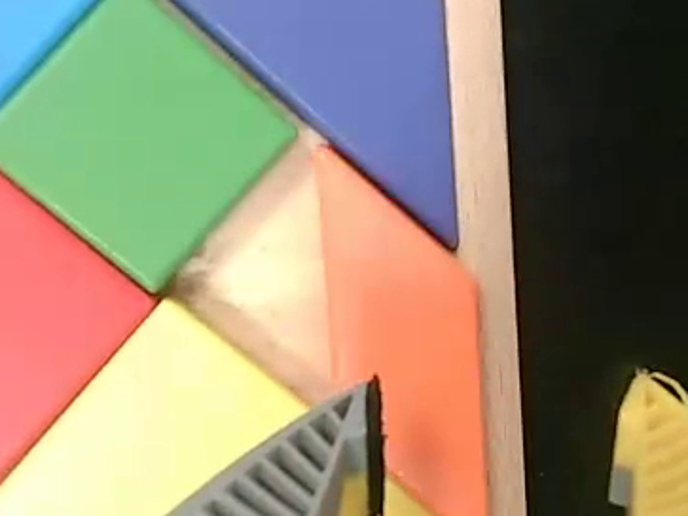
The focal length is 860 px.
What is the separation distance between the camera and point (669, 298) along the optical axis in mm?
164

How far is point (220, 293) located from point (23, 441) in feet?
0.13

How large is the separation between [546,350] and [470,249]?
2.5 cm

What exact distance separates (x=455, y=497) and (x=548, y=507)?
2.1cm

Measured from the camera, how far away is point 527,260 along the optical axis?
0.16 metres

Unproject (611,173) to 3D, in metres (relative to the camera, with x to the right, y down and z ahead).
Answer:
(0.051, -0.016, 0.161)

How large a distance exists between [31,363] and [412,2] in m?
0.09

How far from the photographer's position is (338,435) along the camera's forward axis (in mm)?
115

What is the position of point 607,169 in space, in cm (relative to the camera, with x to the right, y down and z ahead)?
(5.0, -1.7, 16.1)

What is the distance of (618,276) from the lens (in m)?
0.16

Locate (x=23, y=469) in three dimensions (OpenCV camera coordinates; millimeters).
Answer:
(-52, 35, 147)

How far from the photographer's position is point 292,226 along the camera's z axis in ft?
0.50

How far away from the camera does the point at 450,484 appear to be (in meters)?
0.16

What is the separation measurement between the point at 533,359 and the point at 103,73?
0.297 feet

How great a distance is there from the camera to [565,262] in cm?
16.1

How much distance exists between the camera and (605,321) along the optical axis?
16.3 centimetres

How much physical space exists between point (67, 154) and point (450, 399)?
77mm

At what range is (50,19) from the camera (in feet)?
0.47
